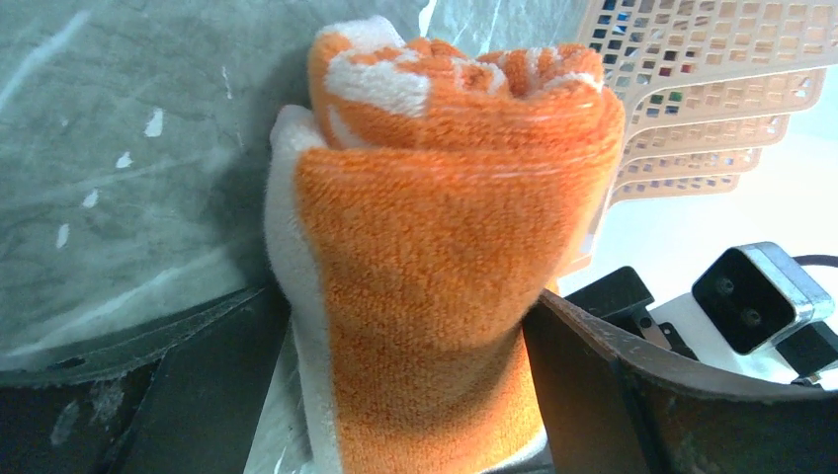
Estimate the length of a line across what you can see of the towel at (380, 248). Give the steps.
Physical size ≈ 7.8 cm
Opposite edges: (265, 232), (554, 274)
Size in pixels = √((554 − 265)² + (274 − 232)²) = 292 px
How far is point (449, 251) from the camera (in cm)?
10.5
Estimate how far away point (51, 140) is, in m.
0.081
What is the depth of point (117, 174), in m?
0.093
